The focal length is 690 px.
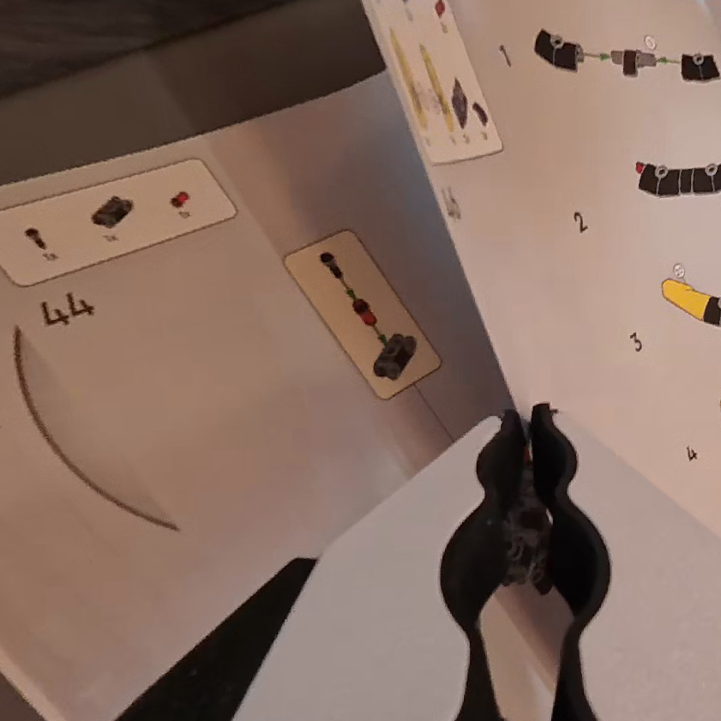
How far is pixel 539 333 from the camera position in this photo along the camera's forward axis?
16.6cm

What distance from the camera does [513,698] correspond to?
0.168m

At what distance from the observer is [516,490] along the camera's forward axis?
118 mm

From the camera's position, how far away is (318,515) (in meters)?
0.174

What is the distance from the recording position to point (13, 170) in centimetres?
18.6

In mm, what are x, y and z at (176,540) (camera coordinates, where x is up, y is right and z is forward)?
(-42, -38, 161)

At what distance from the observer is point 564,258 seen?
0.593 ft

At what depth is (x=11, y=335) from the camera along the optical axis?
6.68 inches

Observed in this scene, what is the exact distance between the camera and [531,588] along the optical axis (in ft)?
0.600

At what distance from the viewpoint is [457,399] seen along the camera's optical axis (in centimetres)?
20.0
